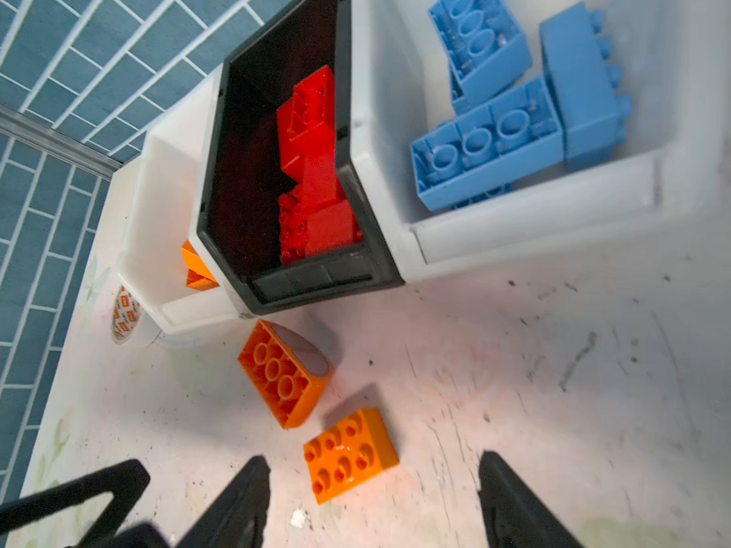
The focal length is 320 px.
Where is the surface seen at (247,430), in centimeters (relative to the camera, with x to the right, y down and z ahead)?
(-9.3, 11.6, 24.7)

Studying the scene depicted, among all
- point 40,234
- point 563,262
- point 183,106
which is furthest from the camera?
point 40,234

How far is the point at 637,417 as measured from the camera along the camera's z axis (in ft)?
0.424

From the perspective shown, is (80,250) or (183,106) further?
(80,250)

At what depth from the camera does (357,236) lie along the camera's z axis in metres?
0.196

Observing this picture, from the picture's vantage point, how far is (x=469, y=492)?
154 millimetres

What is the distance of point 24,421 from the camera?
1.704 ft

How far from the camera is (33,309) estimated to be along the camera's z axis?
544 mm

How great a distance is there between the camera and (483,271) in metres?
0.182

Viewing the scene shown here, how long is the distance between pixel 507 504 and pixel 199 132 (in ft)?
1.137

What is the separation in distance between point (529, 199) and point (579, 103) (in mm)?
48

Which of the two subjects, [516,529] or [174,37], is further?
[174,37]

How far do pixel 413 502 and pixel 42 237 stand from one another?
2.427 ft

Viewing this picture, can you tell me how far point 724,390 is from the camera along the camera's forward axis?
0.389 feet

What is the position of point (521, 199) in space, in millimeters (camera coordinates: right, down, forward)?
(66, -29, 136)

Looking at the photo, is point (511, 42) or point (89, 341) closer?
point (511, 42)

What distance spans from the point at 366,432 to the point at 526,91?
0.176m

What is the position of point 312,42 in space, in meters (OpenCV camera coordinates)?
(-0.038, -0.154, 0.232)

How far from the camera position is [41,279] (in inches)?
21.84

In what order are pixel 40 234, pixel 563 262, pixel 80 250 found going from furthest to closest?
1. pixel 80 250
2. pixel 40 234
3. pixel 563 262

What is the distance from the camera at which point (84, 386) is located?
1.429 ft

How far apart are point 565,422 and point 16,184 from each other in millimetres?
819

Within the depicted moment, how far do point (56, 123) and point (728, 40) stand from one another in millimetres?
802
